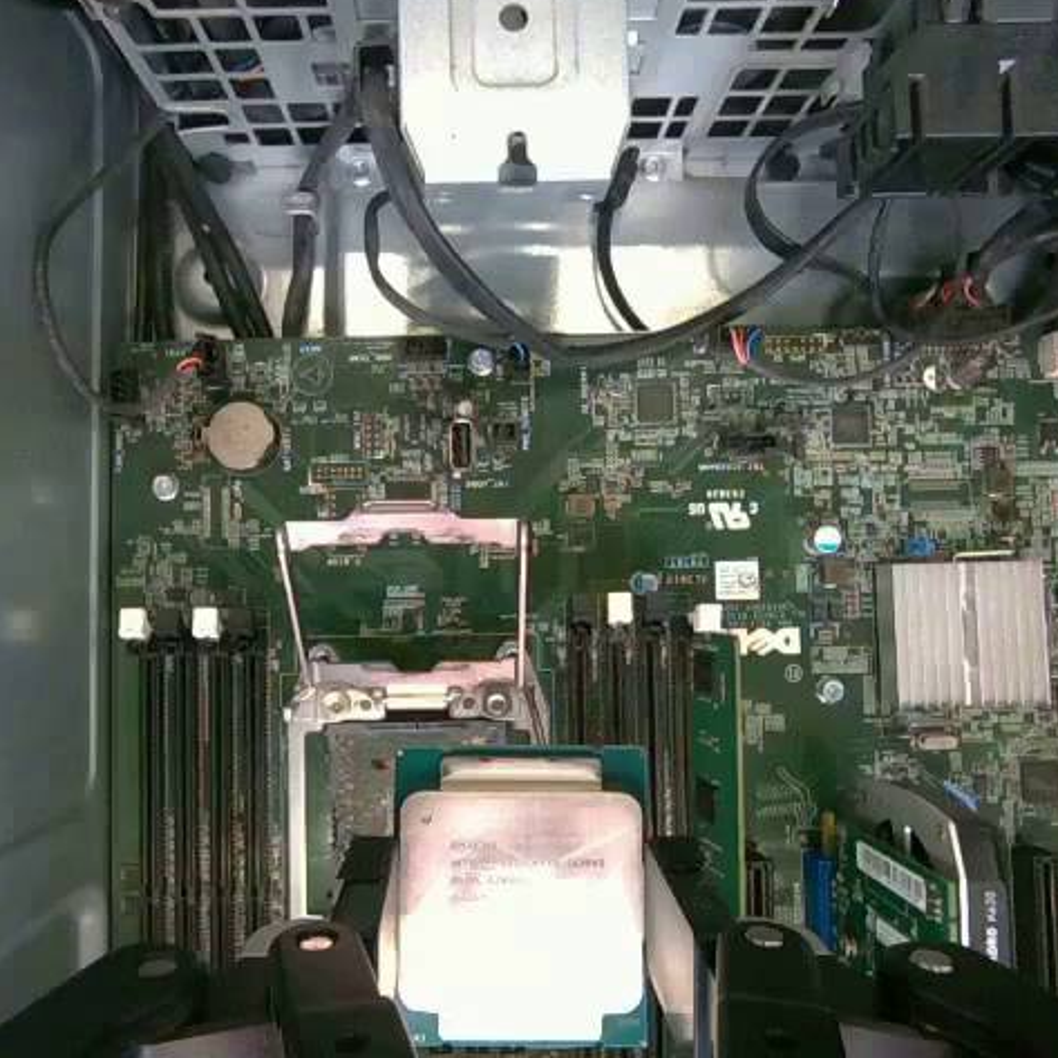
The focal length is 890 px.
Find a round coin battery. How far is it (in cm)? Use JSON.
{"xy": [235, 439], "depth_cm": 25.8}
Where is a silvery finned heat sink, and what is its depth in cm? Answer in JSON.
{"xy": [965, 631], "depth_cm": 24.8}
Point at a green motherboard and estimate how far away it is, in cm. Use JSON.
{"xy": [815, 499], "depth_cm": 26.2}
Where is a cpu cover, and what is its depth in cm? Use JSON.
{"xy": [403, 529], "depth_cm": 26.2}
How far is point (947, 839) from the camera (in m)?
0.193
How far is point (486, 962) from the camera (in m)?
0.151
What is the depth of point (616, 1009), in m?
0.154
